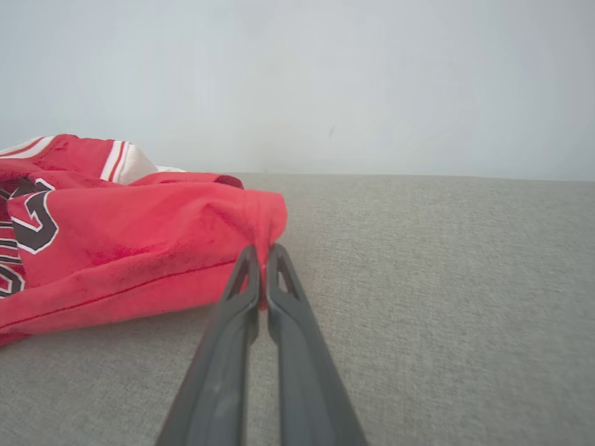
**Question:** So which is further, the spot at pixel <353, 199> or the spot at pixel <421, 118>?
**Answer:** the spot at pixel <421, 118>

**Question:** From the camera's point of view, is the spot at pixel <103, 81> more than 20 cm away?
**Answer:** yes

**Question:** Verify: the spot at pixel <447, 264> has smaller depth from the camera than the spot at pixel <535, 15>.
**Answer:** yes

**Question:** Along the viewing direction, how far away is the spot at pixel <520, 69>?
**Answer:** 39.1 cm

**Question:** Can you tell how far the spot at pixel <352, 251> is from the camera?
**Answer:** 22.7 cm

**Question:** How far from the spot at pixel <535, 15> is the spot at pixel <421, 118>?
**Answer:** 15.4 cm

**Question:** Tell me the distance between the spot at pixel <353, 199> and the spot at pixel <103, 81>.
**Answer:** 52.1 cm

